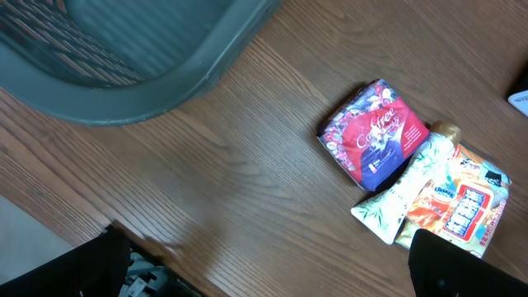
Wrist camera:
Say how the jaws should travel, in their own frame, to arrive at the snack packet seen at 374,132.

0.156 metres to the right; 0.074 metres down; 0.284 metres forward

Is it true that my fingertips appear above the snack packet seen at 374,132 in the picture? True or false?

false

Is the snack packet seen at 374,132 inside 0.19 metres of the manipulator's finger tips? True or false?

false

